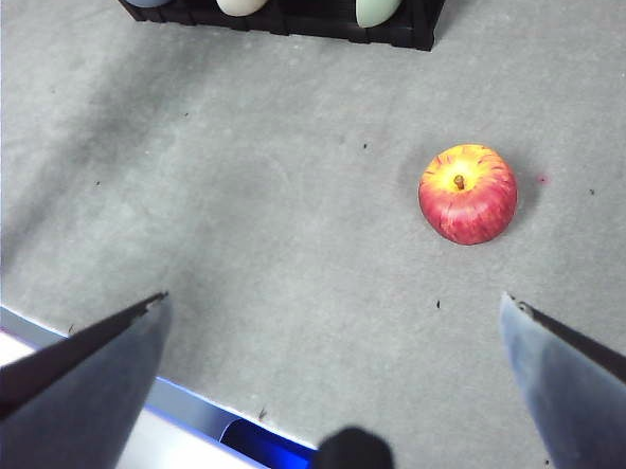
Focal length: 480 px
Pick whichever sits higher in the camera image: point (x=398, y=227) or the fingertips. Point (x=398, y=227).
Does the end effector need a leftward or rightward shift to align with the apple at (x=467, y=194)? Right.
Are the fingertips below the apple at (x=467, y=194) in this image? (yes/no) Yes.
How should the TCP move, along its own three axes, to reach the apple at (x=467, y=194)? Right by 8.5 cm, then down by 3.7 cm, then forward by 20.3 cm.
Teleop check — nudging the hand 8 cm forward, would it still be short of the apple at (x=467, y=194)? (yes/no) Yes.
